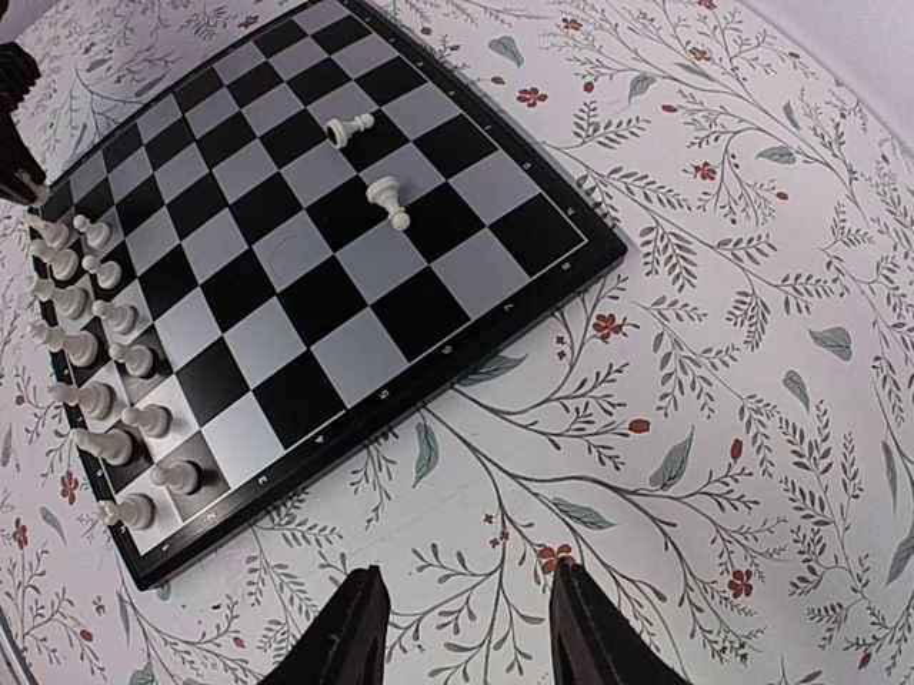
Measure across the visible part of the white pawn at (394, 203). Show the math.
Physical size ≈ 2.3 cm
Edges: (374, 182), (409, 218)
Apparent size = √((409 − 374)² + (218 − 182)²) = 50 px
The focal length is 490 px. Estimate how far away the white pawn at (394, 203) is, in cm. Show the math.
Distance from the camera = focal length × physical size ÷ apparent size = 490 × 2.3 ÷ 50 = 22.5 cm
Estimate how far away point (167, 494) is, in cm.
18.9
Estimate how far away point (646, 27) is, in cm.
27.2
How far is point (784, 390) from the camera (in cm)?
20.1
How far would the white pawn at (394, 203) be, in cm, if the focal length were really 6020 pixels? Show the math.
Distance from the camera = focal length × physical size ÷ apparent size = 6020 × 2.3 ÷ 50 = 276.9 cm
